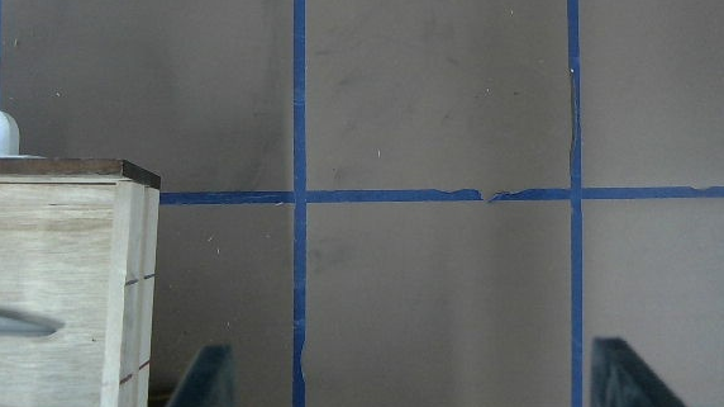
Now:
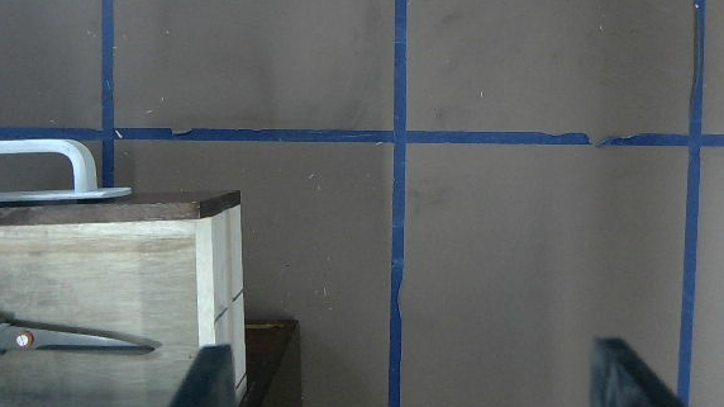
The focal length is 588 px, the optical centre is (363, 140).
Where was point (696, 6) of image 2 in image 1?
[572, 71]
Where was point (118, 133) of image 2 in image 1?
hidden
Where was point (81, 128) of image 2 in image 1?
out of view
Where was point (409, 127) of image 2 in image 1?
[309, 187]
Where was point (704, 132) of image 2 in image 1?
[584, 186]
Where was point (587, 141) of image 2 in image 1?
[479, 197]
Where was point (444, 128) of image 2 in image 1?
[344, 188]
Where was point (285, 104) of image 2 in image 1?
[183, 167]
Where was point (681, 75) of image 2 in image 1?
[561, 134]
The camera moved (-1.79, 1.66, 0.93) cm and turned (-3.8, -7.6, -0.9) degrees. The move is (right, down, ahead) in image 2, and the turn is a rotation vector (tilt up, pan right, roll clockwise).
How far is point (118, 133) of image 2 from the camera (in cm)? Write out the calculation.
Same point in image 1: hidden, so can't triangulate
Estimated depth ≈ 49.1 cm
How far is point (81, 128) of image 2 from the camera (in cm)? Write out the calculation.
Same point in image 1: out of view, so can't triangulate
Estimated depth ≈ 49.2 cm
